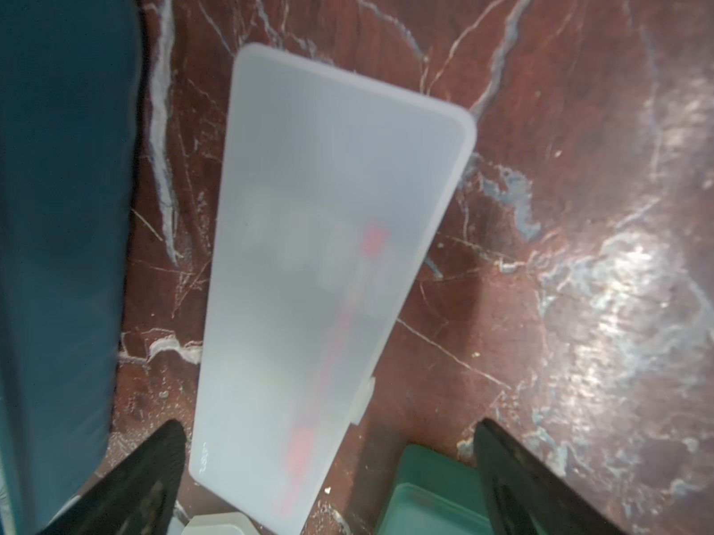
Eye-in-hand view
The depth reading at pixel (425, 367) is 12.8 centimeters.
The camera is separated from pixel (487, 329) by 11.6 centimeters.
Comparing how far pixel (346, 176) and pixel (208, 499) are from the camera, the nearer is pixel (346, 176).
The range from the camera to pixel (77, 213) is 10.1 centimeters.
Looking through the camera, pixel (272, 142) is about 11.0 centimeters away.
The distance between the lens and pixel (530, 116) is 9.1 centimeters.
